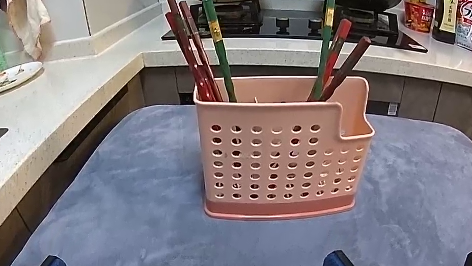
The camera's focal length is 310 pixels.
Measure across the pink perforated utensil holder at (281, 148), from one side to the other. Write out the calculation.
True size ~ 15.7 cm
Opposite edges: (283, 76), (286, 218)
Size in the image = sqrt((286 - 283)**2 + (218 - 76)**2) = 142 px
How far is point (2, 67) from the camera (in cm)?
81.9
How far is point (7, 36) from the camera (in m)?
0.792
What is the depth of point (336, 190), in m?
0.328
